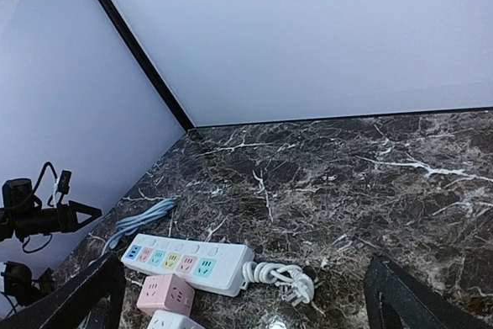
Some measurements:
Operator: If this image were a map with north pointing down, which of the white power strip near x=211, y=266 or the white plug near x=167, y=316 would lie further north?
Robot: The white plug.
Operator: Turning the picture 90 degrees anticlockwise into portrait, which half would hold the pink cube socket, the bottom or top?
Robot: Bottom.
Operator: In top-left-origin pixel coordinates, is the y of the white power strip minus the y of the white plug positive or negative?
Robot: Negative.
